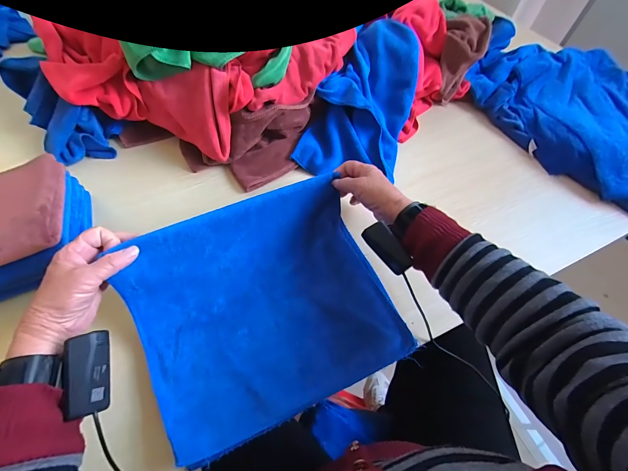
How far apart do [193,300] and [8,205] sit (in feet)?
0.87

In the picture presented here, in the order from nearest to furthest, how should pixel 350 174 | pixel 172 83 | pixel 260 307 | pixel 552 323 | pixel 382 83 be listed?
pixel 552 323
pixel 260 307
pixel 350 174
pixel 172 83
pixel 382 83

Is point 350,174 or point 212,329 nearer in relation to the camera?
point 212,329

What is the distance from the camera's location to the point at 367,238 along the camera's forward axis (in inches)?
15.19

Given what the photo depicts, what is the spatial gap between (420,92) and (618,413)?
2.112ft

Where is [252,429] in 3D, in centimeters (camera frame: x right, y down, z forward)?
(-6.9, 21.9, 33.5)

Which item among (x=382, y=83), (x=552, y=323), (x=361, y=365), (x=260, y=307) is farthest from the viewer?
(x=382, y=83)

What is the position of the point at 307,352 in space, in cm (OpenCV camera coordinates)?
(-0.8, 14.9, 37.9)

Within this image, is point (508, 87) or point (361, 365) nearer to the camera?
point (361, 365)

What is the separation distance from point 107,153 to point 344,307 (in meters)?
0.54

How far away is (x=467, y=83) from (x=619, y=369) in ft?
2.21

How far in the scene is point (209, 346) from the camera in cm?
38.7

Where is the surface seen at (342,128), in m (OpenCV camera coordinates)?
(0.055, -0.203, 0.561)

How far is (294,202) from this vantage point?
437 mm

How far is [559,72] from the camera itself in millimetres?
696

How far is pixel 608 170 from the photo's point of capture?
21.45 inches

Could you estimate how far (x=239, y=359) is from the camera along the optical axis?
37.7 cm

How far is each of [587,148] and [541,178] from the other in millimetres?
91

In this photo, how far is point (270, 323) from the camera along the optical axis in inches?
15.77

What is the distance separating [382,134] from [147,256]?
0.46 metres

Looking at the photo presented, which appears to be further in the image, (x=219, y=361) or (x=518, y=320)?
(x=219, y=361)

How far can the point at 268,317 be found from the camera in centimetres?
40.6

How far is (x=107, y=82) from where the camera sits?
1.798 ft
